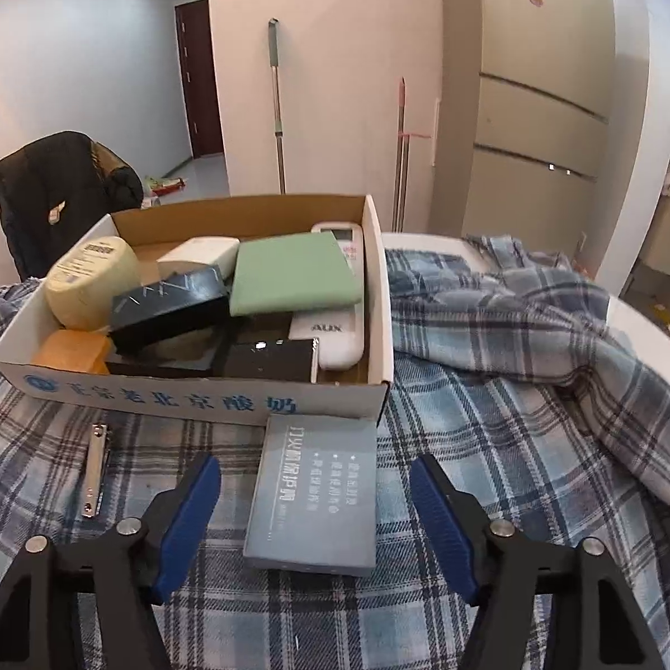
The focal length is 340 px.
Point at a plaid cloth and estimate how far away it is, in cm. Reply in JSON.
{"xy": [509, 421], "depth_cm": 16.0}
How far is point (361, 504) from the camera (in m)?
0.119
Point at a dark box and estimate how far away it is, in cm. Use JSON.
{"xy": [168, 308], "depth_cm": 16.5}
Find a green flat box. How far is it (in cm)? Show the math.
Pixel: (294, 272)
Edge pixels: (233, 277), (352, 268)
Size in the image = √((352 − 233)² + (277 − 268)²) = 119 px
Physical size ≈ 7.1 cm
Distance = focal length × physical size ÷ size in the image = 340 × 7.1 ÷ 119 = 20.3 cm
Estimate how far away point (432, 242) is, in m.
0.295
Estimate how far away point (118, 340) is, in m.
0.164
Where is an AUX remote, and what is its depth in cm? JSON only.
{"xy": [339, 325], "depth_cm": 18.3}
